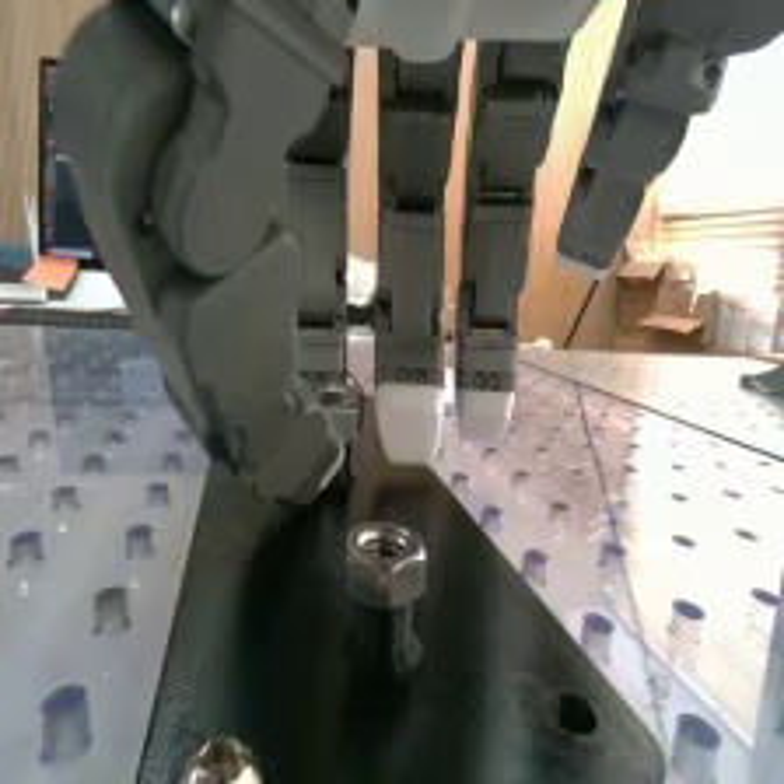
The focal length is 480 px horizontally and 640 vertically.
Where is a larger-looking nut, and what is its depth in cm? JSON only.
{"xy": [386, 561], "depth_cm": 7.4}
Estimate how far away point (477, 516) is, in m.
0.15
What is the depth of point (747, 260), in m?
2.73
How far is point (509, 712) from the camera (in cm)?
7.0
